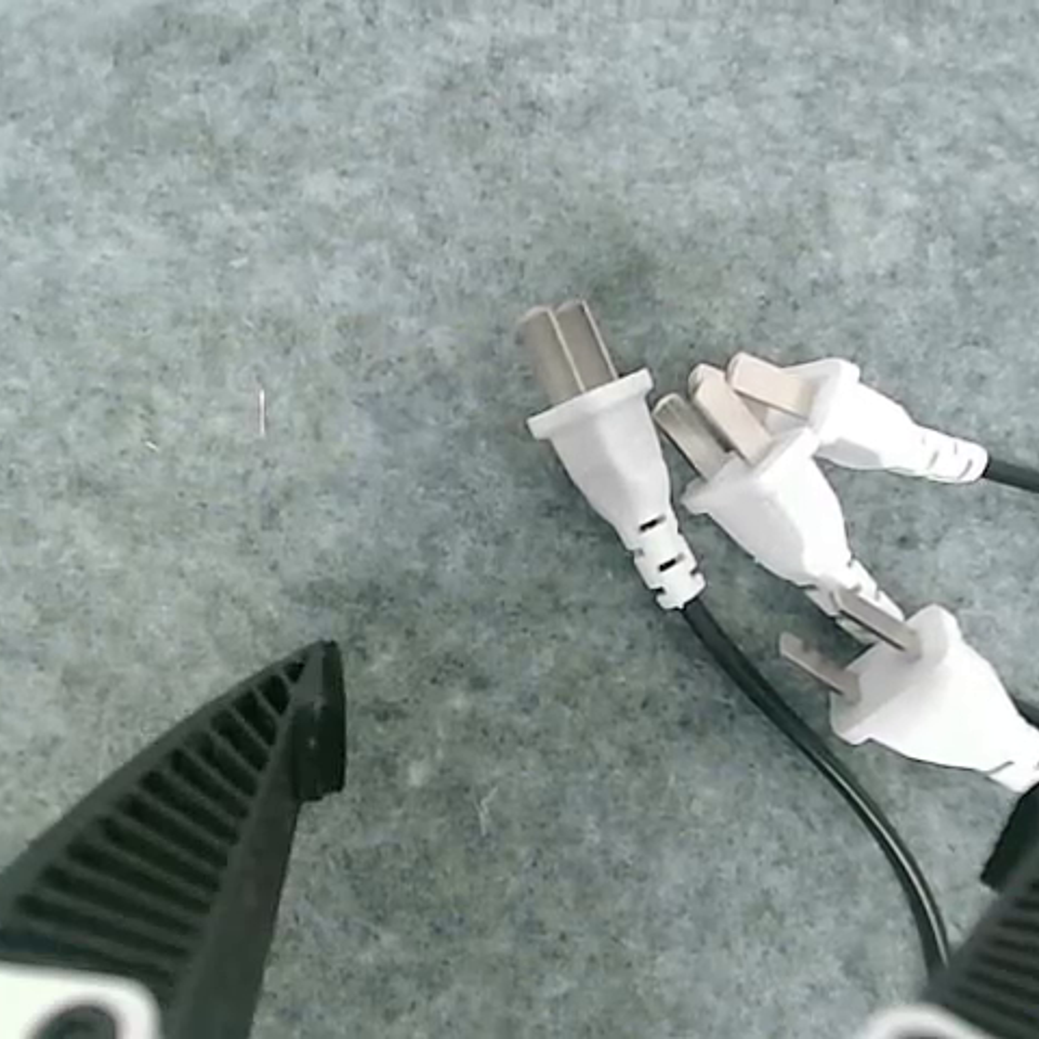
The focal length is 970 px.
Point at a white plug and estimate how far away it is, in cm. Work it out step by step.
Position in the image: (864, 431)
Edge pixels: (831, 462), (872, 391)
Apparent size = sqrt((872 - 831)^2 + (462 - 391)^2) = 82 px
Physical size: about 1.3 cm
Distance = focal length * physical size / apparent size = 970 * 1.3 / 82 = 15.4 cm
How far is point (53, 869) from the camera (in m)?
0.088
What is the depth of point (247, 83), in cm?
18.4
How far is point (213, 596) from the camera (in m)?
0.159
